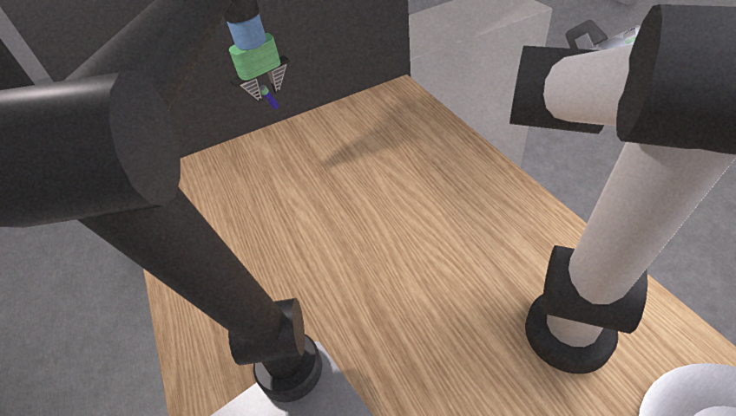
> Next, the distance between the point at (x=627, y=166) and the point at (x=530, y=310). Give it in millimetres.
About 345 mm
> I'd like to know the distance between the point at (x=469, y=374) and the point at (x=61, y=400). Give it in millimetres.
About 1445 mm
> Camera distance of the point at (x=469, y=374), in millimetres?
About 622 mm
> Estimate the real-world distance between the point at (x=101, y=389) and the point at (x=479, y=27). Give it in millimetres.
About 1686 mm
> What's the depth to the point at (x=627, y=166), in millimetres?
About 354 mm
